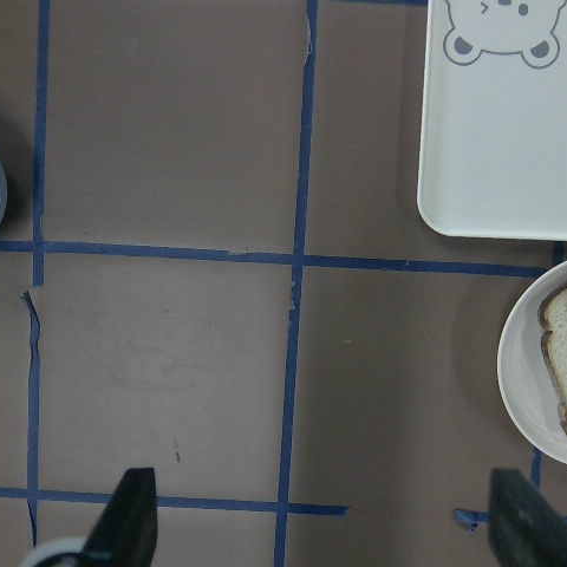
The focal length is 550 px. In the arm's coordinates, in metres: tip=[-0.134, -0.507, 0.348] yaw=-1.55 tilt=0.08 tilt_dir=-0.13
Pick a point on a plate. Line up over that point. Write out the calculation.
Plate: at (521, 367)
Spot straight below the gripper: (288, 335)
Error right in the picture ≈ 0.214 m
Error up in the picture ≈ -0.034 m
Picture right, in the arm's axes = (cos(yaw), sin(yaw)) = (cos(-1.55), sin(-1.55)) = (0.021, -1.000)
Picture up, in the arm's axes = (-sin(yaw), cos(yaw)) = (1.000, 0.021)
Move = error right × picture right + error up × picture up = 0.214 × (0.021, -1.000) + (-0.034) × (1.000, 0.021) = (-0.030, -0.215) m
New position = tip + move = (-0.134, -0.507) + (-0.030, -0.215) = (-0.164, -0.722) m
Distance to move = √((-0.030)² + (-0.215)²) = 0.217 m
Lined up before the move (within 0.02 m)? 0.217 ≥ 0.02, so no
